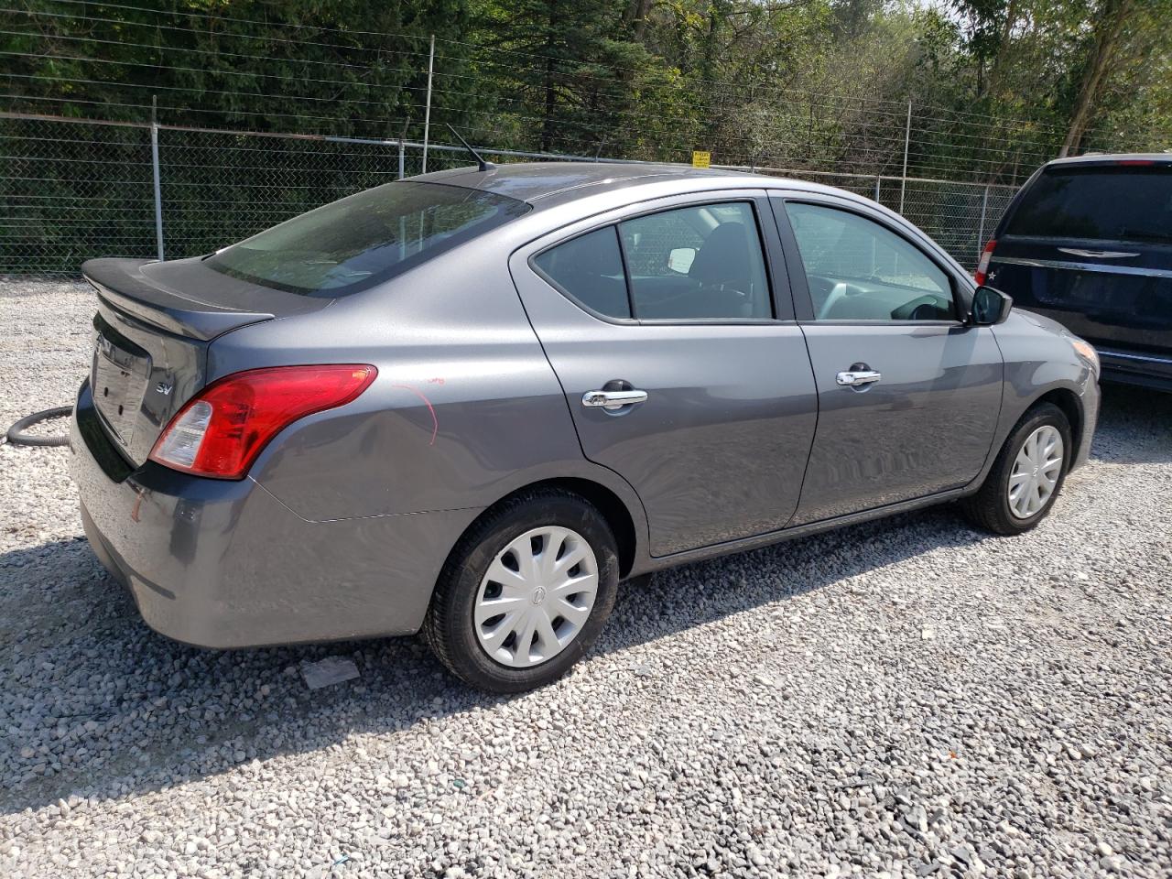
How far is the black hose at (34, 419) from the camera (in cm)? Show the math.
Edge pixels: (4, 437), (68, 437)
Actual size: about 34.3 cm
Apparent size = 68 - 4 = 64 px
Focal length: about 940 px
Depth = focal length * actual size / apparent size = 940 * 34.3 / 64 = 503.8 cm
